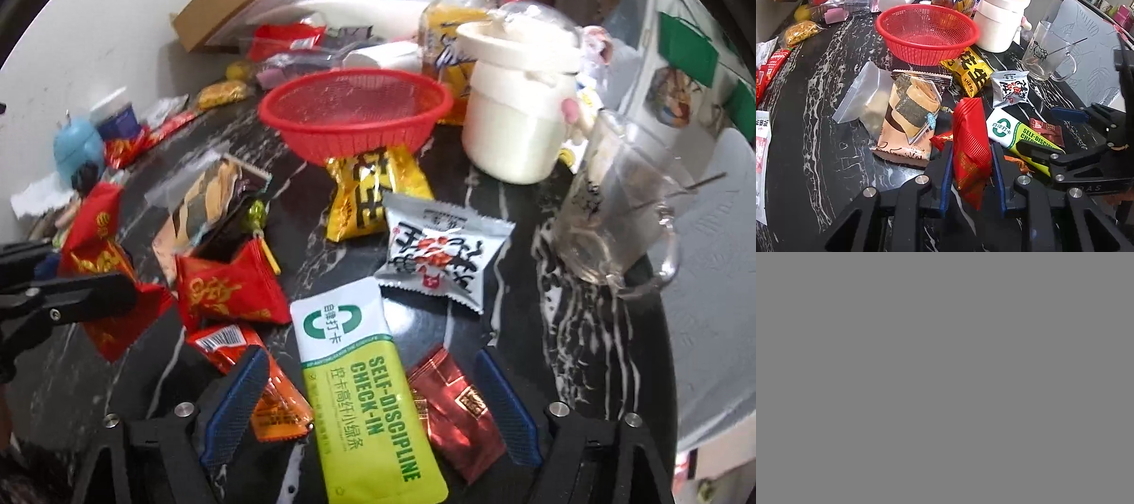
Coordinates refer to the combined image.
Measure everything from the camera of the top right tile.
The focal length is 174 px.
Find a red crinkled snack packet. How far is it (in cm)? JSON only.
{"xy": [970, 150], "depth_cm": 8.9}
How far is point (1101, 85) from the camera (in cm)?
50.9
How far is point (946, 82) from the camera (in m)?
0.190
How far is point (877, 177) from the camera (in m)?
0.144
